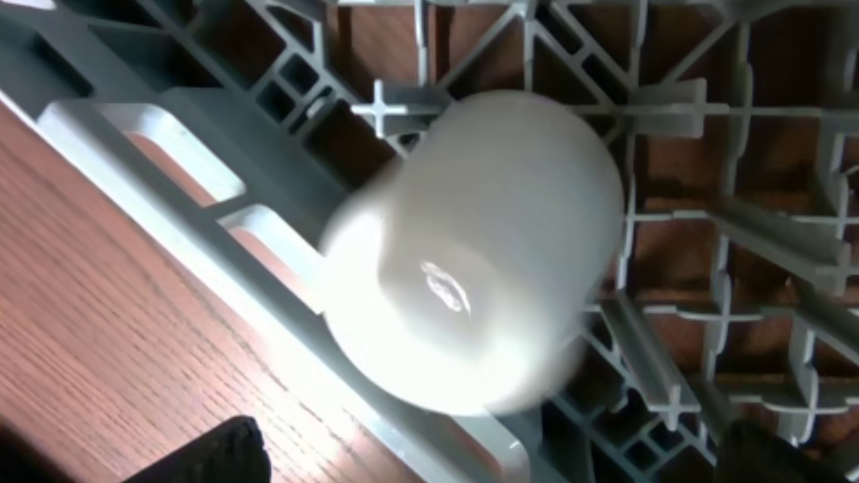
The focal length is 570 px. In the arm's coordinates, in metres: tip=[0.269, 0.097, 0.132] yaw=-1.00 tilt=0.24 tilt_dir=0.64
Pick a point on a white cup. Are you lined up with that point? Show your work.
White cup: at (469, 244)
Going straight down, the gripper lands at: (482, 359)
Error right in the image ≈ -0.004 m
Error up in the image ≈ 0.027 m
Image right, in the arm's axes = (cos(yaw), sin(yaw)) = (cos(-1.00), sin(-1.00)) = (0.540, -0.841)
Image up, in the arm's axes = (-sin(yaw), cos(yaw)) = (0.841, 0.540)
Move = error right * image right + error up * image up = -0.004 * (0.540, -0.841) + 0.027 * (0.841, 0.540) = (0.021, 0.018) m
Goal = tip + move = (0.269, 0.097) + (0.021, 0.018) = (0.290, 0.115) m
Length of the move = sqrt(0.021^2 + 0.018^2) = 0.028 m
Lined up (within 0.02 m)? 0.028 >= 0.02, so no
